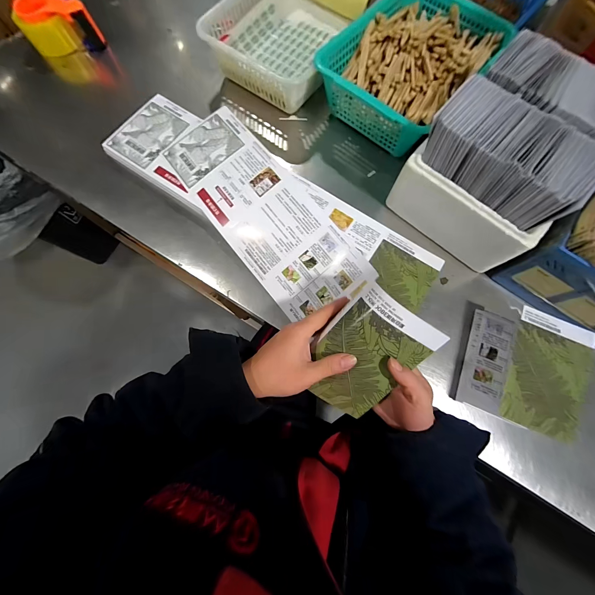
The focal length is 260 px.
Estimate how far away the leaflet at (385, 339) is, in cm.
31.8
